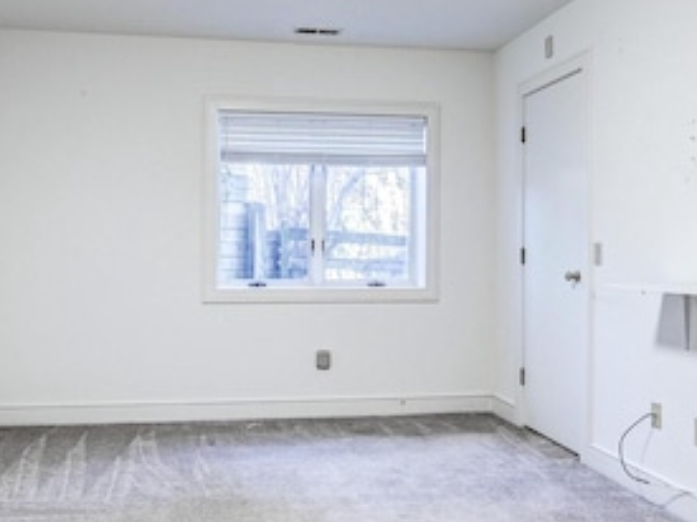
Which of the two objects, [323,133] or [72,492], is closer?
[72,492]

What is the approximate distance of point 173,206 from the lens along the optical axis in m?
5.81

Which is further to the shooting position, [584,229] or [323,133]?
[323,133]

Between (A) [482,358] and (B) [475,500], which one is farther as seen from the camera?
(A) [482,358]

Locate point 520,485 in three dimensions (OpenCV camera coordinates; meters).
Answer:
(0.79, 1.01, 4.16)

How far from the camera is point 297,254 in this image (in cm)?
600

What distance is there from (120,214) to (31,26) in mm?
1222

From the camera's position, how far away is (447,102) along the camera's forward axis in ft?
19.9

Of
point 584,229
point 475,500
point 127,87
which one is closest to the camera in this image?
point 475,500

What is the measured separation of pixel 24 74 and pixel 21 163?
54cm

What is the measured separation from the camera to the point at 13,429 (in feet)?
18.3

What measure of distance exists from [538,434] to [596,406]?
85 centimetres

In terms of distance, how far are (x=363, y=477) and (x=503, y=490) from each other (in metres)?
0.67

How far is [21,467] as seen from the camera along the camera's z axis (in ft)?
15.0

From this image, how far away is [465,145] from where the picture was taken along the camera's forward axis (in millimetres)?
6065

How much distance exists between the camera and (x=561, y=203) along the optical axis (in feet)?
16.2

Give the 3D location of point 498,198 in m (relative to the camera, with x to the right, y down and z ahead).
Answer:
(0.99, -0.41, 6.00)

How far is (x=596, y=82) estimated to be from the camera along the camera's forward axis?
4.47 metres

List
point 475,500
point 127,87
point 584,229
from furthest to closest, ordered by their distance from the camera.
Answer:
point 127,87 → point 584,229 → point 475,500

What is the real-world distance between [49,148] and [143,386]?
61.6 inches

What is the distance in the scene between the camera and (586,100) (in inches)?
180

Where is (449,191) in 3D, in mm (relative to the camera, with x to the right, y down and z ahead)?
(677, -462, 6050)

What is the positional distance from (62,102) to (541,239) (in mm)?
3010
